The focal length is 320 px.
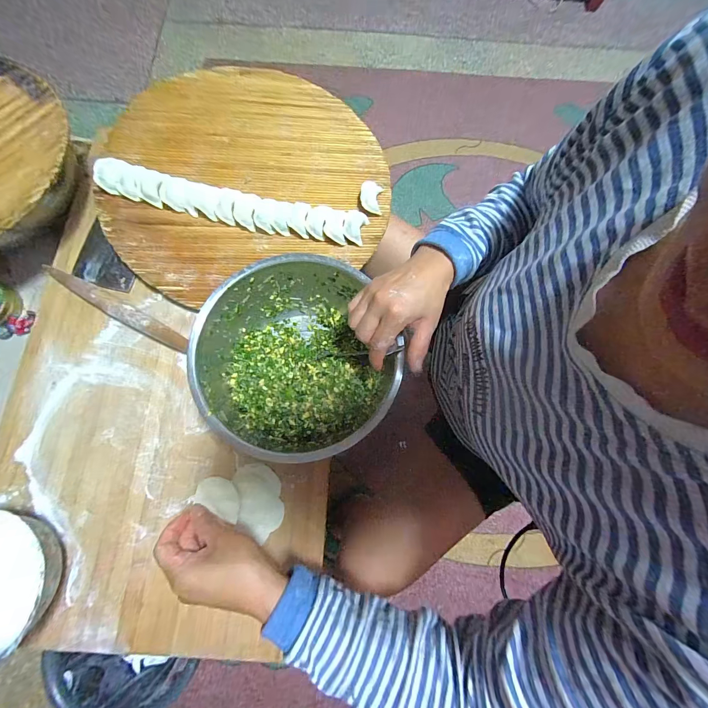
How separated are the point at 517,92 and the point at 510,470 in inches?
66.90

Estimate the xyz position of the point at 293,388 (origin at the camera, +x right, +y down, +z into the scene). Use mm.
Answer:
(-75, 43, 392)

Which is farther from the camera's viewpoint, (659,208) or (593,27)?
(593,27)

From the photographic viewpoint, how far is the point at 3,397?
45.4 centimetres

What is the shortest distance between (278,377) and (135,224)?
1.094 ft

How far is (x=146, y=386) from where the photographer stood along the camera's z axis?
0.45 metres

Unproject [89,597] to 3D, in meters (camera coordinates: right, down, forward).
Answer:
(-0.321, 0.295, 0.382)

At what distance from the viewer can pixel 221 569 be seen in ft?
0.95

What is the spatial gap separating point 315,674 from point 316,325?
0.38 metres

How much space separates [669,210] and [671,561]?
0.631 feet

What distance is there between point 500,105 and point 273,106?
126.7 cm

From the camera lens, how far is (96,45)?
1253mm

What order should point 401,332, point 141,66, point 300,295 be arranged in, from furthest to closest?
point 141,66 > point 300,295 > point 401,332

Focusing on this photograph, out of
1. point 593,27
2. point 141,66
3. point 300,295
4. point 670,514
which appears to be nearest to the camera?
point 670,514

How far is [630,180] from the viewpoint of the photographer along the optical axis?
207 millimetres

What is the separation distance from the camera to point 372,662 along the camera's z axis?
0.881 feet

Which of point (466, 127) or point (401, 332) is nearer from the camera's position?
point (401, 332)

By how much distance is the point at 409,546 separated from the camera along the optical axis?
1.443ft

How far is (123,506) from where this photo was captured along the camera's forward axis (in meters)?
0.41

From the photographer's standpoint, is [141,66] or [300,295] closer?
[300,295]

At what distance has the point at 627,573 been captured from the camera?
0.18m

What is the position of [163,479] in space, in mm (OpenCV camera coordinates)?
(-251, 166, 417)

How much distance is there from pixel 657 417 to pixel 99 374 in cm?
59.8
